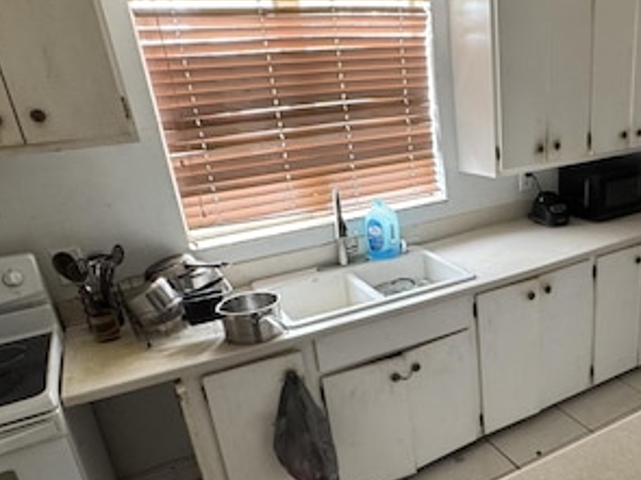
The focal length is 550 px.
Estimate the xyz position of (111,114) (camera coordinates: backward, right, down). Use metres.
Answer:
(-1.80, -0.55, -0.34)

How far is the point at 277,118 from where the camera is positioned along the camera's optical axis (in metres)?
2.33

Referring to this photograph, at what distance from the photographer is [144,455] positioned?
2428 millimetres

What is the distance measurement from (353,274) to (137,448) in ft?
3.69

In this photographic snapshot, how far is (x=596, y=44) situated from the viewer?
2.31 metres

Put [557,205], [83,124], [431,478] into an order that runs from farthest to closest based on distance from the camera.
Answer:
[557,205] > [431,478] > [83,124]

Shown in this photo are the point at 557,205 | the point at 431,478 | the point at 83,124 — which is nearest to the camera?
the point at 83,124

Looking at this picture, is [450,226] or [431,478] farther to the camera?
[450,226]

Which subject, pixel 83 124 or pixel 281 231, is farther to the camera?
pixel 281 231

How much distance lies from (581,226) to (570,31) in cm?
89

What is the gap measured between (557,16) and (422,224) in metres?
1.06

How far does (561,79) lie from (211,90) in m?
1.42

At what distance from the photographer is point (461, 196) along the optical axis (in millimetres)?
2614

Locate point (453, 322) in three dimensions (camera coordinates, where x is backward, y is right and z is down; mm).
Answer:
(-2062, 526, 324)

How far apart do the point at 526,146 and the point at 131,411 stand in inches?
77.4

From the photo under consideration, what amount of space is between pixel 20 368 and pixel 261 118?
1.17 m

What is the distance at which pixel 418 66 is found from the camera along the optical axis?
247 cm

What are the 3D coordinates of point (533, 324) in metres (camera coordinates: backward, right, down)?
(-2.20, 0.92, 0.36)

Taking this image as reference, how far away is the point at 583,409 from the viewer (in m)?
2.40

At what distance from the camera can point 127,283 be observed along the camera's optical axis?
2125mm

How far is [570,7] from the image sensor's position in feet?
7.29

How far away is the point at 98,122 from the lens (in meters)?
1.80

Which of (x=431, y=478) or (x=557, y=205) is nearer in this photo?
(x=431, y=478)
